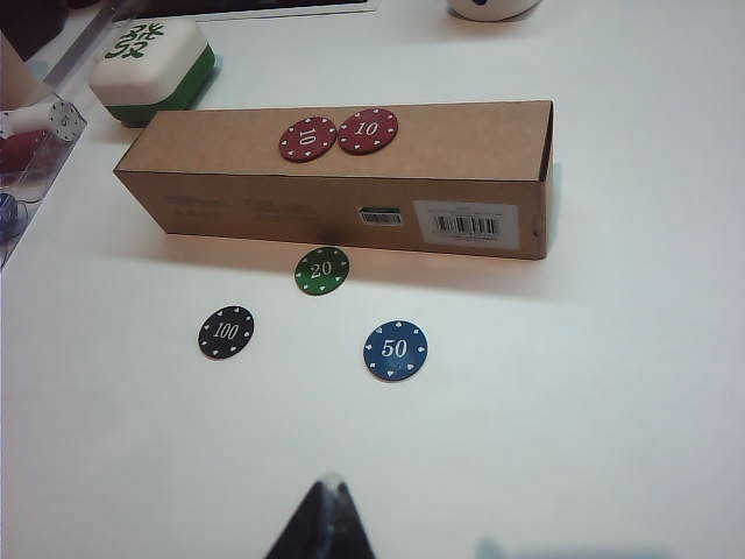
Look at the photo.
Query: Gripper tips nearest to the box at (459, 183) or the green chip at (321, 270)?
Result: the box
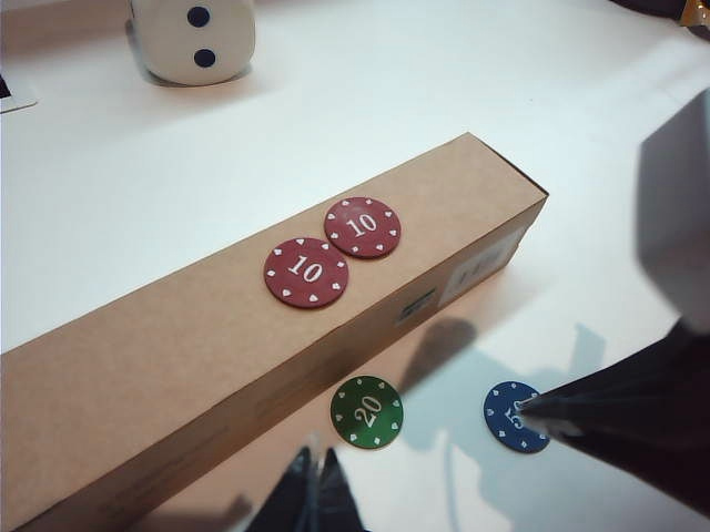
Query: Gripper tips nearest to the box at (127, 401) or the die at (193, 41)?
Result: the box
